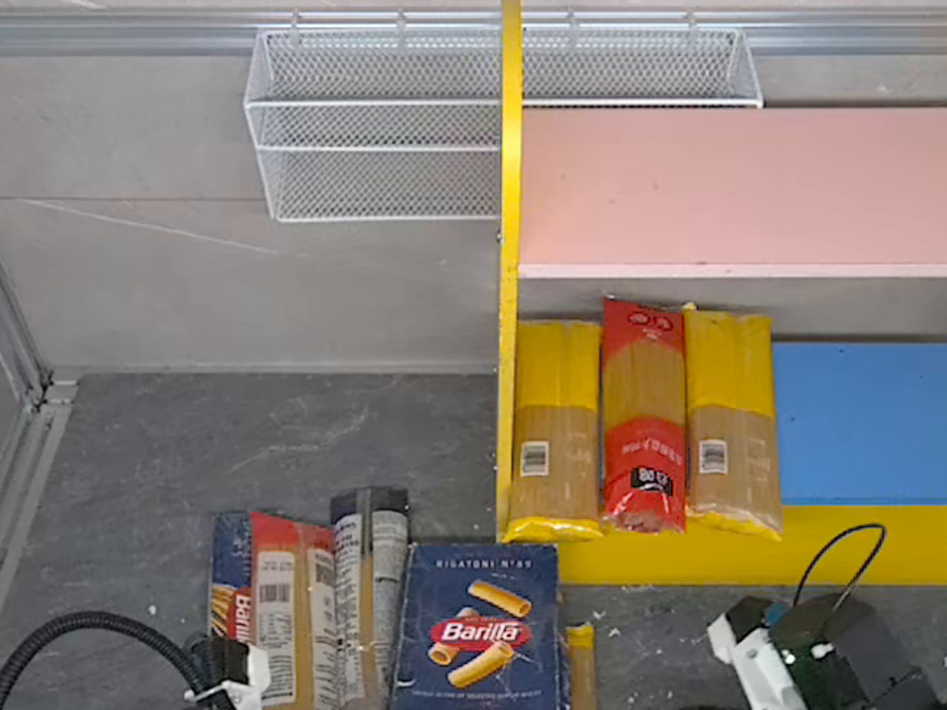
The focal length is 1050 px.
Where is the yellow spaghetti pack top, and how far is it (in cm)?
(556, 371), 99.7 cm
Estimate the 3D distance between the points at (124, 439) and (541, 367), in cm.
49.2
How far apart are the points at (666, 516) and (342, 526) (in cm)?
34.5
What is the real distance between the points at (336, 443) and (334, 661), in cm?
29.4
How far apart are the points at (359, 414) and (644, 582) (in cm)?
37.6
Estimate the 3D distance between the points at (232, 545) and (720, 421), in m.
0.487
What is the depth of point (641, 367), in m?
0.990
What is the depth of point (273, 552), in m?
1.015
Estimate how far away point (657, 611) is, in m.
1.025
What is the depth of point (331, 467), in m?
1.150
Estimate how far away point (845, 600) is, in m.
0.652
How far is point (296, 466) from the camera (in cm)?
114.8
